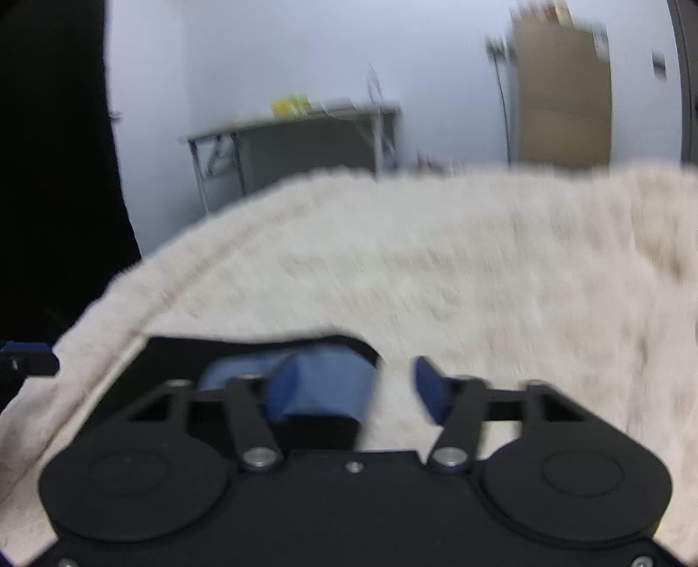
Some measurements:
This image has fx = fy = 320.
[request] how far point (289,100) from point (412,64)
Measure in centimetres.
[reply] Around 58.5 cm, point to point.
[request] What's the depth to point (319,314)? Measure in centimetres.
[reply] I'd say 32.1 cm.
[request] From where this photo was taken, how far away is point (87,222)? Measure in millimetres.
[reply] Close to 1071 mm.
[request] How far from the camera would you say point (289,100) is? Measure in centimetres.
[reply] Its depth is about 128.7 cm.
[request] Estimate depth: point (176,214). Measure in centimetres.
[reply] Somewhere near 175.0 cm.
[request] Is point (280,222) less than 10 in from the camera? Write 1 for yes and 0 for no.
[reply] 0
